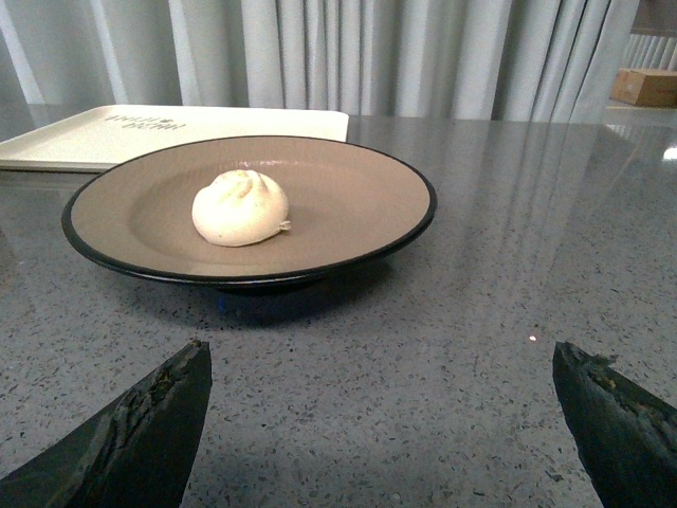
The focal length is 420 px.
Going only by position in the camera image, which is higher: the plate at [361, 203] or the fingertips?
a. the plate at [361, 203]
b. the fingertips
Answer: a. the plate at [361, 203]
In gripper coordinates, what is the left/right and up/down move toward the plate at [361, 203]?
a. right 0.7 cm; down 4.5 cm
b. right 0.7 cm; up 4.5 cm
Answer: a. right 0.7 cm; down 4.5 cm
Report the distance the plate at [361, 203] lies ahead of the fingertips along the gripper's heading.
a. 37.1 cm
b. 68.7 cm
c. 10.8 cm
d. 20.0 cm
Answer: d. 20.0 cm
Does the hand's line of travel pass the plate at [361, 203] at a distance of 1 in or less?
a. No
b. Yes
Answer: a. No
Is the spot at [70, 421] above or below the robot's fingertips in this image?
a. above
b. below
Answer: b. below
